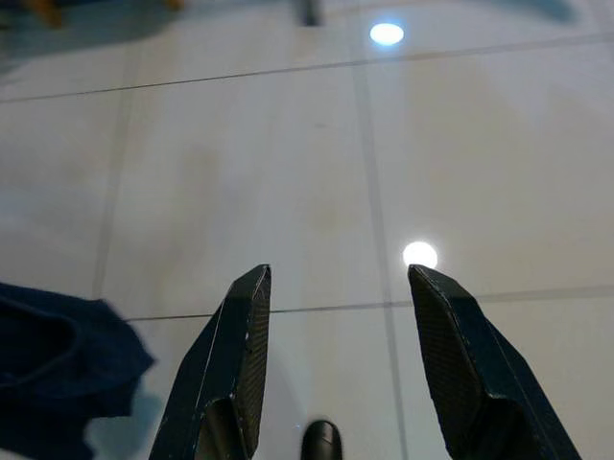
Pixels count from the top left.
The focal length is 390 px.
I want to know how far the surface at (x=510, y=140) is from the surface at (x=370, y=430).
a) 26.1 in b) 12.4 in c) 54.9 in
a)
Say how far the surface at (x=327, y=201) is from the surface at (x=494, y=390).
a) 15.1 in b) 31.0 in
b)
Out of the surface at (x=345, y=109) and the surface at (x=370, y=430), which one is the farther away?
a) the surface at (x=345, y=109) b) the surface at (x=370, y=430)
a)
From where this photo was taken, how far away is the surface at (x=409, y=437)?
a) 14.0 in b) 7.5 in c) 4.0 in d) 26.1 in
d)
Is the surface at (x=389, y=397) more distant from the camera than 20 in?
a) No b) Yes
b)
